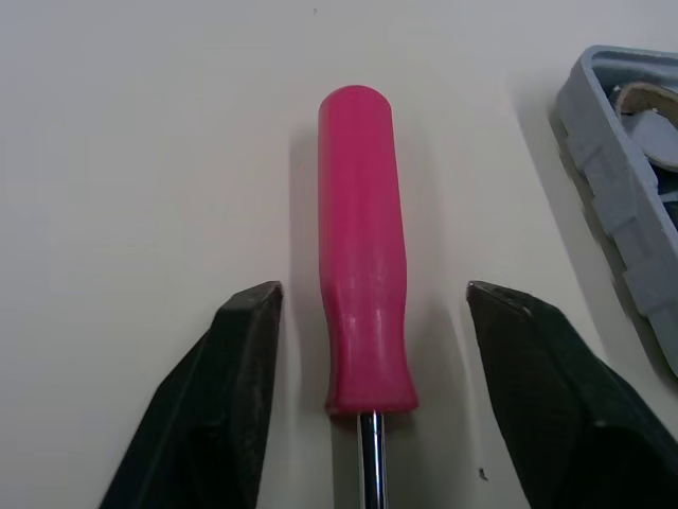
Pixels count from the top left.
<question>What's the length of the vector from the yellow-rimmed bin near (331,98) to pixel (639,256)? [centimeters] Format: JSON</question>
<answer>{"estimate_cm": null}</answer>
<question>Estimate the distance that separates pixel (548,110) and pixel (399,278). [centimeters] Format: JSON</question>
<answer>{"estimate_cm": 10}</answer>
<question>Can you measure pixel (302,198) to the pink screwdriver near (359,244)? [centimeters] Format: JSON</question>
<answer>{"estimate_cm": 3}</answer>
